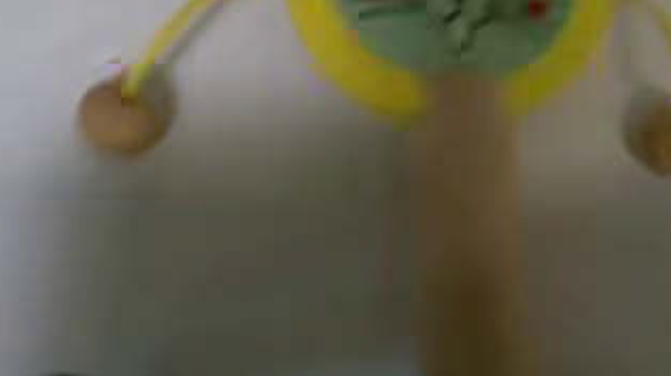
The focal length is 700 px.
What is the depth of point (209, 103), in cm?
11.5
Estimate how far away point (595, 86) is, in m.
0.117
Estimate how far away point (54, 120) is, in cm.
11.3
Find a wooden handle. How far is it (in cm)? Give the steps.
Pixel: (470, 313)
Edge pixels: (418, 306), (520, 296)
Apparent span = sqrt((520 - 418)^2 + (306 - 296)^2) = 102 px
Real span: about 1.6 cm
Distance = focal length * real span / apparent span = 700 * 1.6 / 102 = 11.0 cm
